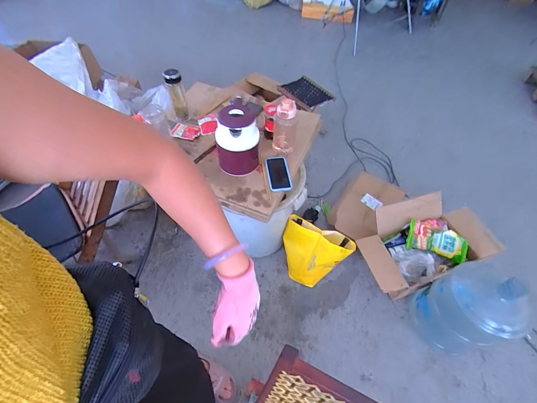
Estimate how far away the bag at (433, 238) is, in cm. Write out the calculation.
Endpoints: (408, 229), (468, 247)
True size ≈ 27.5 cm
Size in pixels = √((468 − 408)² + (247 − 229)²) = 63 px
Focal length ≈ 270 px
Distance = focal length × true size ÷ size in pixels = 270 × 27.5 ÷ 63 = 117.9 cm
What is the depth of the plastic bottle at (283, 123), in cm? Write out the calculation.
Endpoints: (286, 98), (283, 155)
True size ≈ 22.4 cm
Size in pixels = √((286 − 283)² + (155 − 98)²) = 57 px
Distance = focal length × true size ÷ size in pixels = 270 × 22.4 ÷ 57 = 106.1 cm
